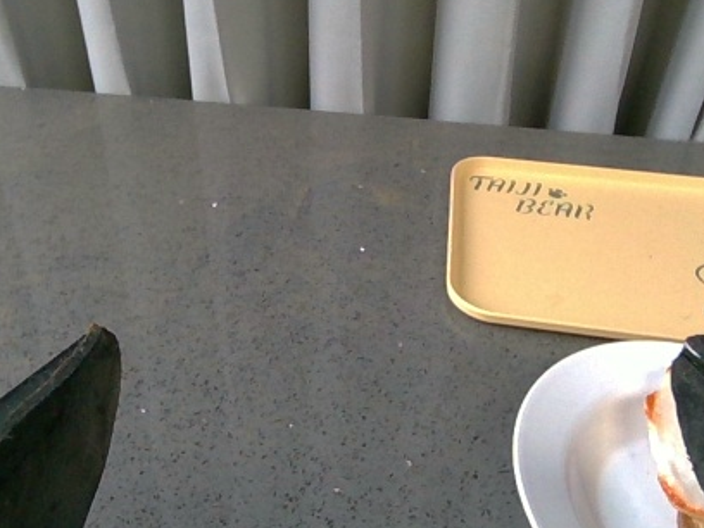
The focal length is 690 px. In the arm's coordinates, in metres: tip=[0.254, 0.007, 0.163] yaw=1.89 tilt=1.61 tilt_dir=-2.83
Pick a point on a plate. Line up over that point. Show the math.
Plate: at (570, 459)
Spot straight below the gripper: below the picture
Offset right in the picture ≈ 0.125 m
Offset up in the picture ≈ 0.176 m
Picture right, in the arm's axes = (cos(yaw), sin(yaw)) = (cos(1.89), sin(1.89)) = (-0.314, 0.949)
Picture up, in the arm's axes = (-sin(yaw), cos(yaw)) = (-0.949, -0.314)
Move = offset right × picture right + offset up × picture up = 0.125 × (-0.314, 0.949) + 0.176 × (-0.949, -0.314) = (-0.206, 0.063) m
Target = tip + move = (0.254, 0.007) + (-0.206, 0.063) = (0.048, 0.070) m
Length of the move = √((-0.206)² + 0.063²) = 0.215 m
Lined up to begin with (within 0.02 m)? 0.215 ≥ 0.02, so no
